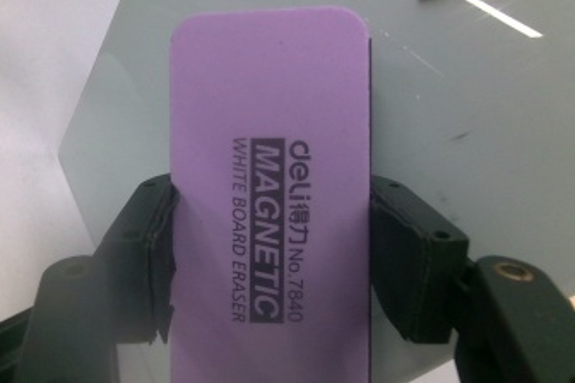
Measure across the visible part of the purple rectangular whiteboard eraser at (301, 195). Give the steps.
True size ~ 4.3 cm
Endpoints: (180, 195), (368, 195)
Size in the image = 368 - 180 = 188 px
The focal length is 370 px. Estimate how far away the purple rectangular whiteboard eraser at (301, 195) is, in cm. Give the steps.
Distance = focal length * true size / size in the image = 370 * 4.3 / 188 = 8.5 cm
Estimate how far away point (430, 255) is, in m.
0.066
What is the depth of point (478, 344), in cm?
6.1
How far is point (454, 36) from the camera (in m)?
0.103
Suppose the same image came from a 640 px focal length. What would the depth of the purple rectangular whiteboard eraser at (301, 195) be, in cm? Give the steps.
Distance = focal length * true size / size in the image = 640 * 4.3 / 188 = 14.6 cm
